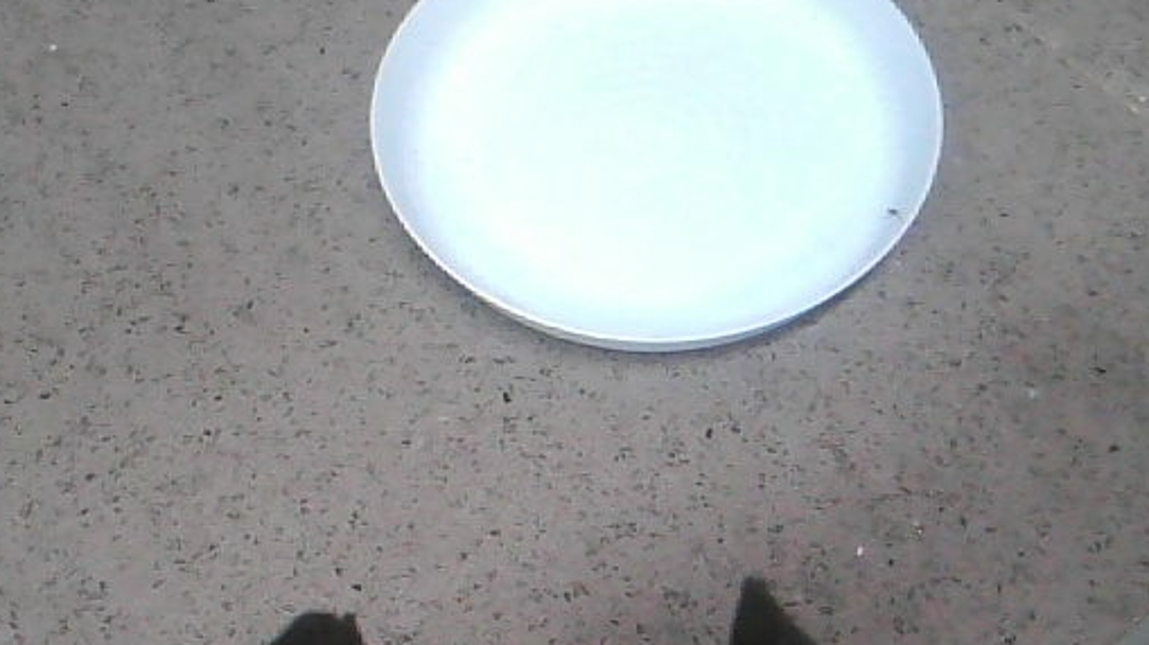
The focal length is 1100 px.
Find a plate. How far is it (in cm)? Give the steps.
Location: (660, 149)
Opposite edges: (373, 148), (940, 148)
Size in the image = 940 - 373 = 567 px
Real size ~ 18.0 cm
Distance = focal length * real size / size in the image = 1100 * 18.0 / 567 = 34.9 cm
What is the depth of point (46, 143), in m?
0.389
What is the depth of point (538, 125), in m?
0.376
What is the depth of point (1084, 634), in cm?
29.6
